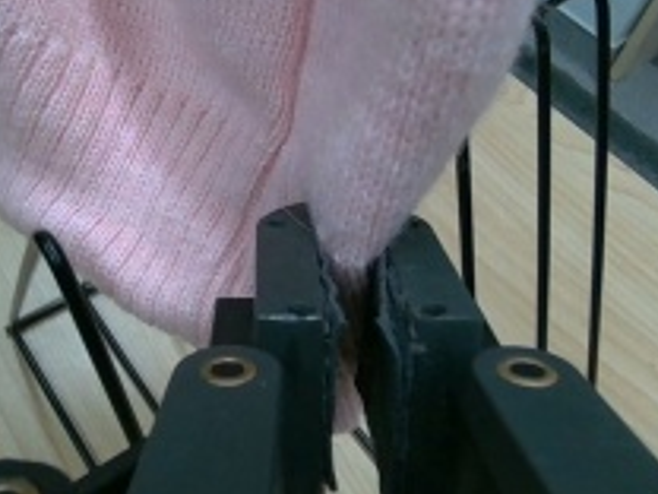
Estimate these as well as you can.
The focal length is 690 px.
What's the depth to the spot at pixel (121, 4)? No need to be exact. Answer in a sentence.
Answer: The distance between the lens and the spot at pixel (121, 4) is 13cm.
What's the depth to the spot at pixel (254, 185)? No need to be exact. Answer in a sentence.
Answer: The distance between the lens and the spot at pixel (254, 185) is 14cm.
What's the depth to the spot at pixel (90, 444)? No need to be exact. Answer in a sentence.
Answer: The distance between the lens and the spot at pixel (90, 444) is 27cm.
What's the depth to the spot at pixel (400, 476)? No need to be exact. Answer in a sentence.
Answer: The distance between the lens and the spot at pixel (400, 476) is 8cm.
